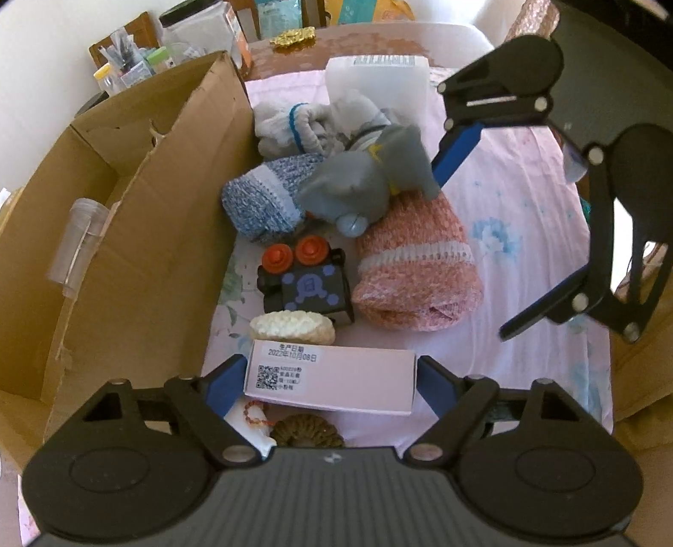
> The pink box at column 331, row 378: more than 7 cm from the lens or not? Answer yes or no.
Yes
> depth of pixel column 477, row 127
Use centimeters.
Looks like 15.5 cm.
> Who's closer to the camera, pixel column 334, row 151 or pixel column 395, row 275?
Pretty sure it's pixel column 395, row 275.
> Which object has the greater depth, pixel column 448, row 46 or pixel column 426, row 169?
That's pixel column 448, row 46.
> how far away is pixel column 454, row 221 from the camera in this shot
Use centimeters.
17.1 cm from the camera.
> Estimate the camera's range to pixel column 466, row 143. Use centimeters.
Roughly 16.4 cm from the viewpoint.
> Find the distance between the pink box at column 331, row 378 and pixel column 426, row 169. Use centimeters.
They're about 11.8 cm apart.
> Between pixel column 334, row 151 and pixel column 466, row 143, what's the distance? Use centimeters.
Close to 9.9 cm.
